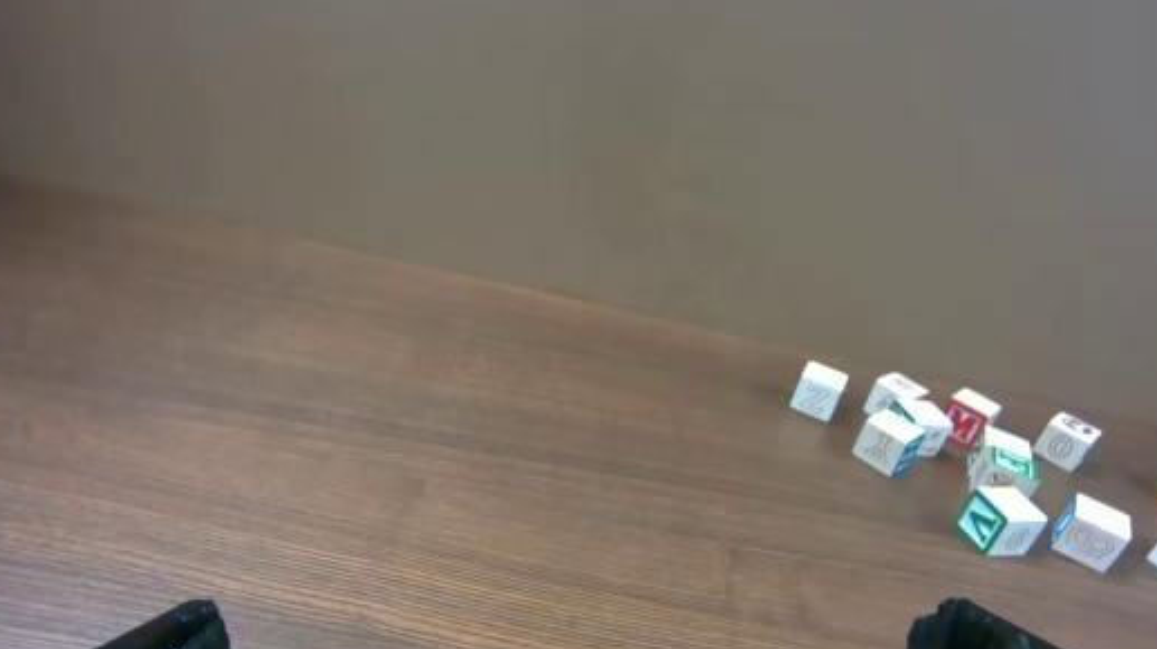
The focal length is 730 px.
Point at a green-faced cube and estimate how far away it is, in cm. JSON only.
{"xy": [1001, 522], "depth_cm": 41.9}
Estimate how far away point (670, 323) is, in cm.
62.4
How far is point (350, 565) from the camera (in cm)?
32.1
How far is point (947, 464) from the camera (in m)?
0.509
